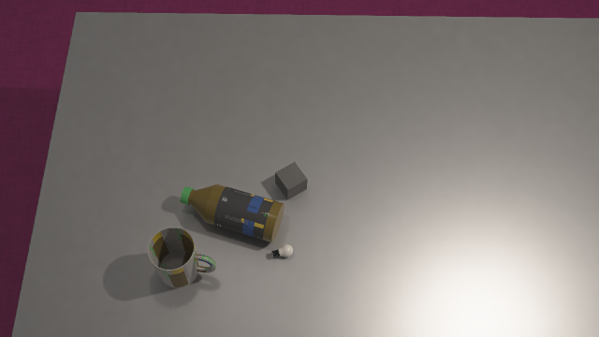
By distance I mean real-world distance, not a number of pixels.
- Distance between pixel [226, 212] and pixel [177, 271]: 131 millimetres
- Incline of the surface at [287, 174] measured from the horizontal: 0 degrees
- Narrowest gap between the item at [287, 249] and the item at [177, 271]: 98 millimetres
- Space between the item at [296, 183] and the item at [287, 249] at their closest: 88 millimetres
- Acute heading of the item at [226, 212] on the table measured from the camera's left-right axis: 17 degrees
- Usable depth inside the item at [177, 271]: 88 millimetres
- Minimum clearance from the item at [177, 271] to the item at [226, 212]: 50 millimetres
